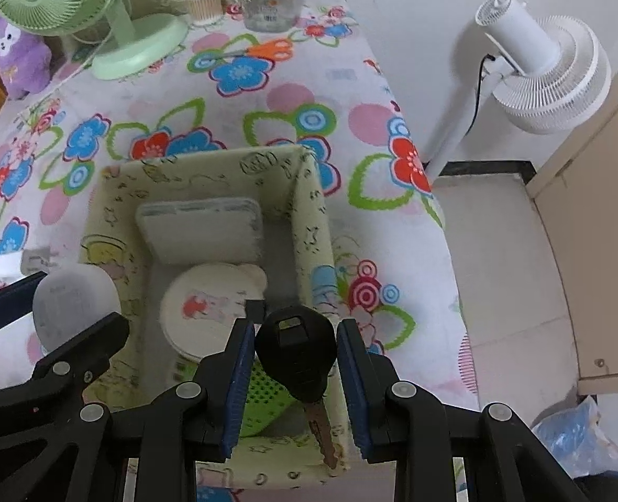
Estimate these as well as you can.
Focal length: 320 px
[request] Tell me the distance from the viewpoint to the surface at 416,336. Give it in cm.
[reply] About 24.9 cm
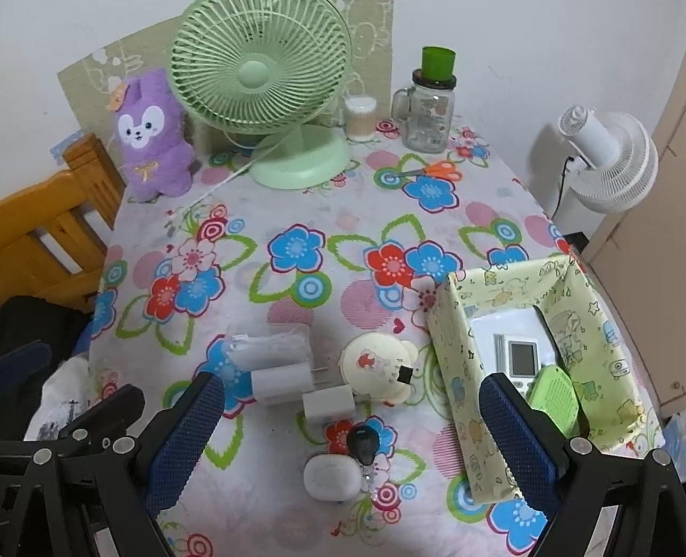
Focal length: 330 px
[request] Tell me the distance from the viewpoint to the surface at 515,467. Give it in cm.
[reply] About 7.5 cm
